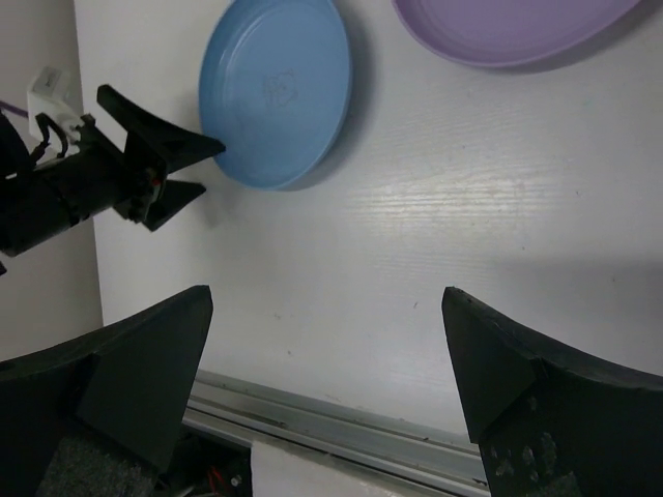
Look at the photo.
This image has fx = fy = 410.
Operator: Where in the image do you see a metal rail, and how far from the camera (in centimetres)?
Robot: column 363, row 425, 39.6 centimetres
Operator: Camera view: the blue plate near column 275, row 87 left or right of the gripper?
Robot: left
